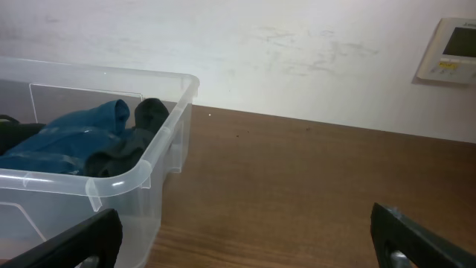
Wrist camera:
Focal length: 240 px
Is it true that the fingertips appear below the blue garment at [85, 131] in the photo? yes
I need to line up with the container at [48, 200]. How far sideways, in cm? left by 14.3
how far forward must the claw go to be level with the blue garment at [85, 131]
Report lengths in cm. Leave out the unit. 23.3
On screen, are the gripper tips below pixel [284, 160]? yes
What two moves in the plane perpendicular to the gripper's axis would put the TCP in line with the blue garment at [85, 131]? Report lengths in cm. left by 21.2; down by 6.6
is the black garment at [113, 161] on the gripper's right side no
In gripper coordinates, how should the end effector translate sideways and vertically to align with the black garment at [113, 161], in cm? left by 12.5; down by 5.6
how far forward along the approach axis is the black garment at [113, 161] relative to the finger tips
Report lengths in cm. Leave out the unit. 13.7
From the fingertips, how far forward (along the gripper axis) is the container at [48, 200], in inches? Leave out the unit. 2.8
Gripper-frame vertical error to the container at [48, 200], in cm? down by 5.1
